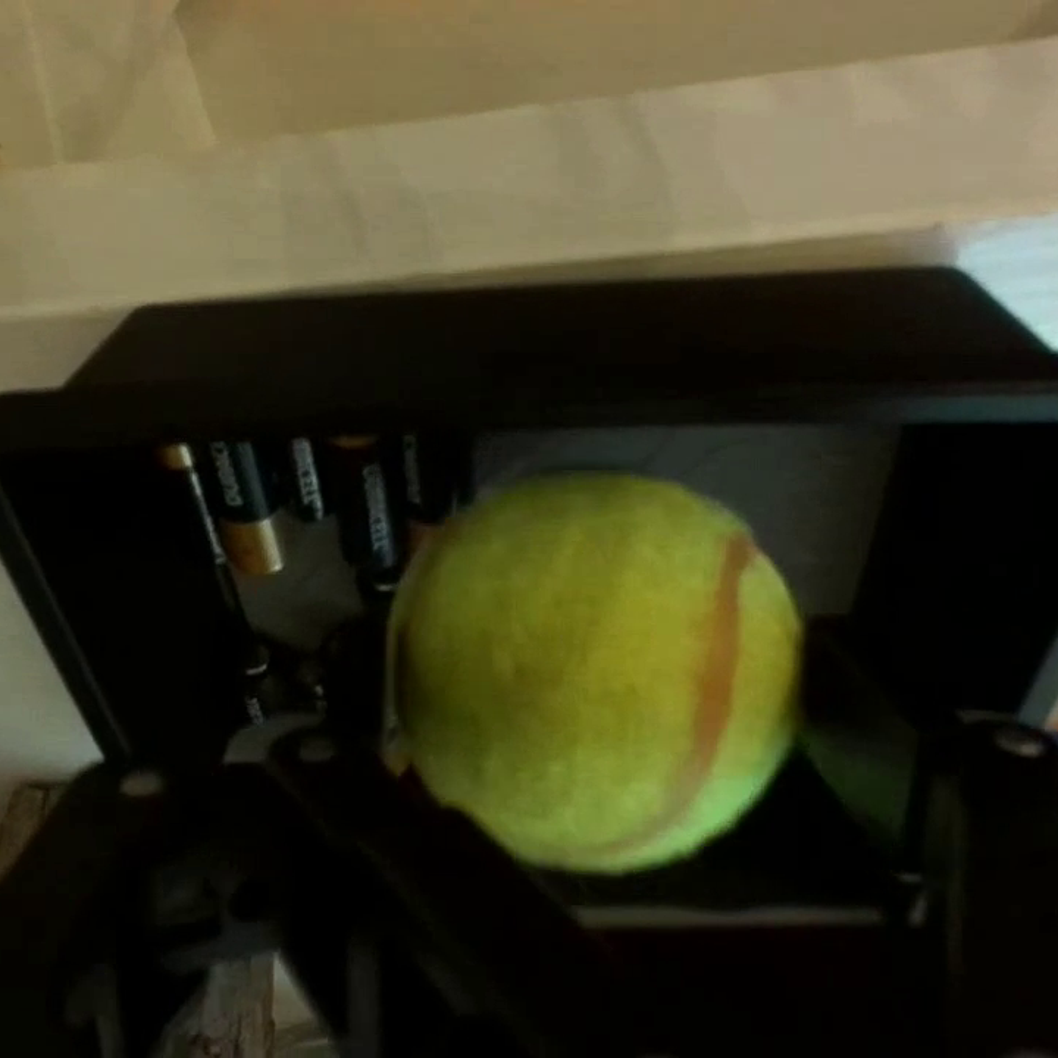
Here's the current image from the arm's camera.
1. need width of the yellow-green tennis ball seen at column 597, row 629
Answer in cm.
Looks like 5.9 cm.
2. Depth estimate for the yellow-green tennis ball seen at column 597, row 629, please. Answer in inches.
Close to 5.8 in.
